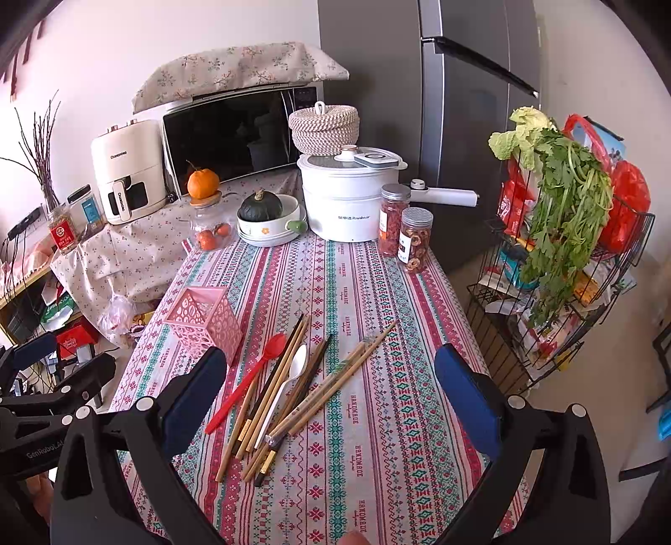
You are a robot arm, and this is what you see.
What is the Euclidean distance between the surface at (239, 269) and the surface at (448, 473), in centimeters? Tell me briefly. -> Around 52 centimeters.
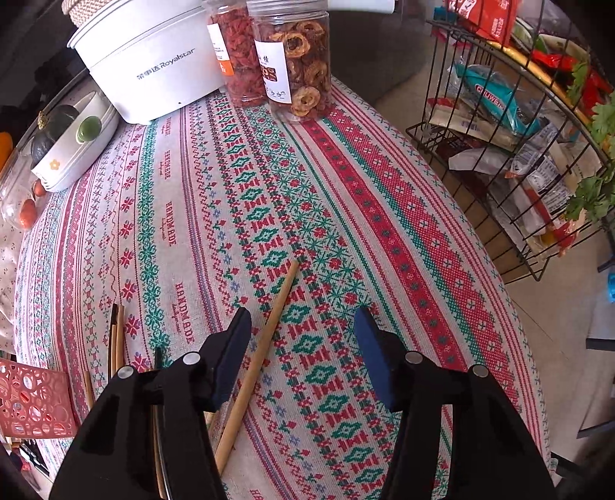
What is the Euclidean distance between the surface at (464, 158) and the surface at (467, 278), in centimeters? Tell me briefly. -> Around 22 centimeters.
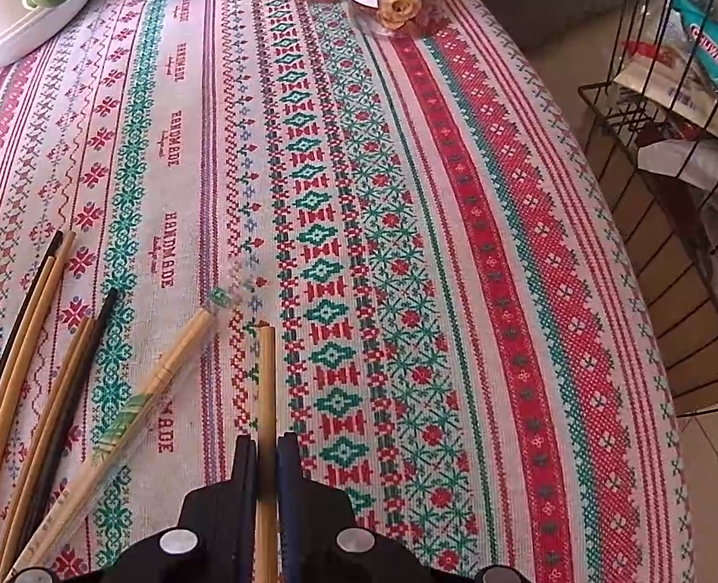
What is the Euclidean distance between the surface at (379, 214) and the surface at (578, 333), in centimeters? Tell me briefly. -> Around 9 centimeters.
